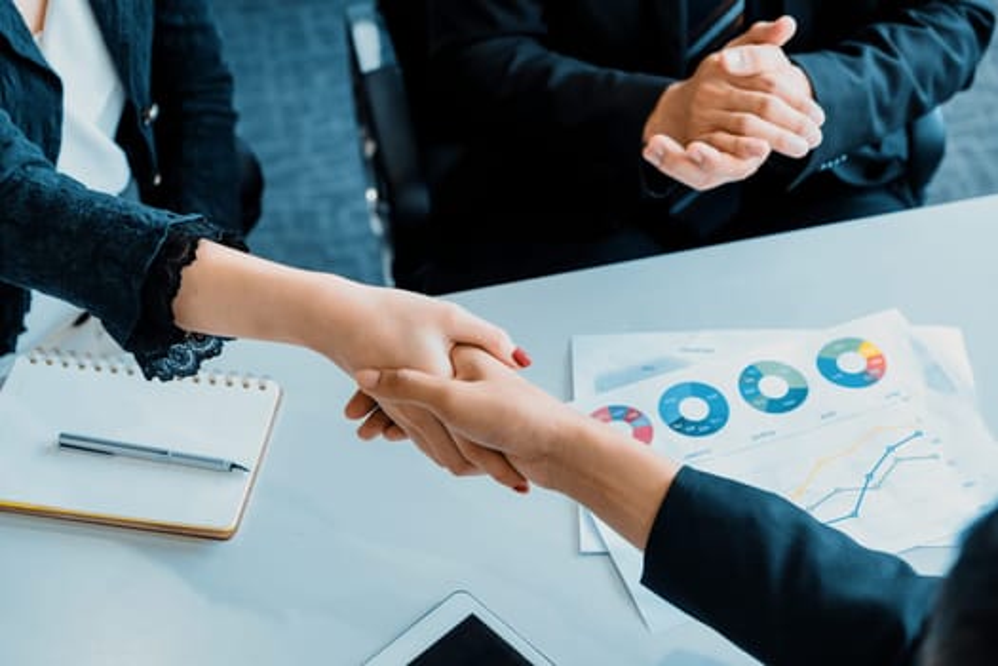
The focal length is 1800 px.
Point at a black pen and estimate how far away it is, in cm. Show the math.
Pixel: (147, 451)
Edges: (59, 438), (248, 469)
Apparent span = sqrt((248 - 59)^2 + (469 - 438)^2) = 192 px
Physical span: about 13.5 cm
Depth = focal length * physical span / apparent span = 1800 * 13.5 / 192 = 126.6 cm
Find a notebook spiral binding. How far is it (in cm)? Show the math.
Pixel: (135, 372)
Edges: (27, 354), (270, 383)
Apparent span = sqrt((270 - 27)^2 + (383 - 354)^2) = 245 px
Physical span: about 18.2 cm
Depth = focal length * physical span / apparent span = 1800 * 18.2 / 245 = 133.7 cm
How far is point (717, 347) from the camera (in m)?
1.32
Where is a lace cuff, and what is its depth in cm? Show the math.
Pixel: (158, 307)
Edges: (160, 379), (191, 221)
Apparent span = sqrt((191 - 160)^2 + (379 - 221)^2) = 161 px
Physical span: about 10.9 cm
Depth = focal length * physical span / apparent span = 1800 * 10.9 / 161 = 121.9 cm
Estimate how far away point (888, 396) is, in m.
1.29
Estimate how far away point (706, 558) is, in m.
1.14
